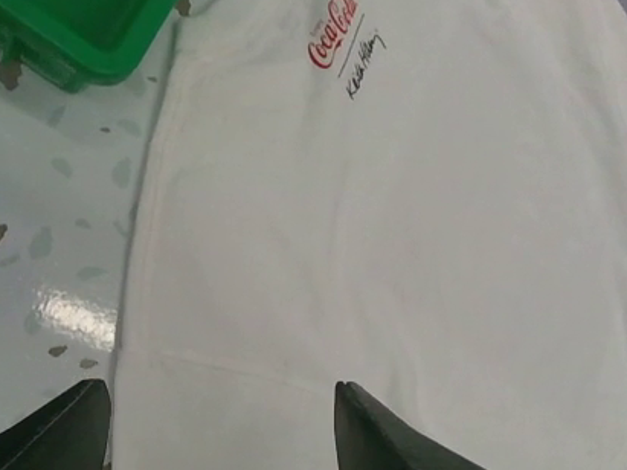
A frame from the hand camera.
Query: If I nudge the red-and-white chest graphic horizontally to decrease its separation from the gripper, does it move left or right?
1. right
2. left
Result: 2
Query: Should the gripper head left in the camera's view if it wants to get sideways closer to the red-and-white chest graphic?
1. yes
2. no
Result: 2
